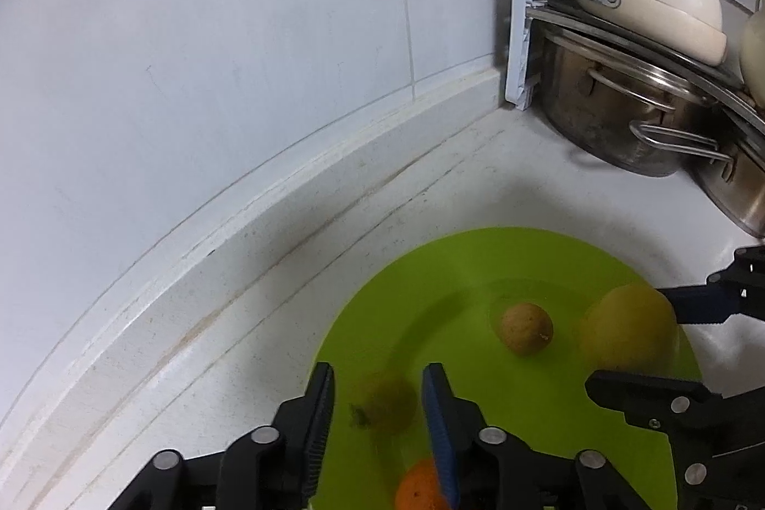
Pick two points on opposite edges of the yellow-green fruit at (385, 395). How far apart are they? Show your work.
Actual size ≈ 2.8 cm
Endpoints: (378, 431), (390, 372)
Apparent size = sqrt((390 - 378)^2 + (431 - 372)^2) = 60 px
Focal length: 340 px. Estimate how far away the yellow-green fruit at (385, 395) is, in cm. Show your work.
Depth = focal length * actual size / apparent size = 340 * 2.8 / 60 = 15.9 cm
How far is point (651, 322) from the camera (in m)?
0.104
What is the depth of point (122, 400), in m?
0.167
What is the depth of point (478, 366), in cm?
15.9
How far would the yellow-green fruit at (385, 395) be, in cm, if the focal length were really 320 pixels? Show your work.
Depth = focal length * actual size / apparent size = 320 * 2.8 / 60 = 14.9 cm
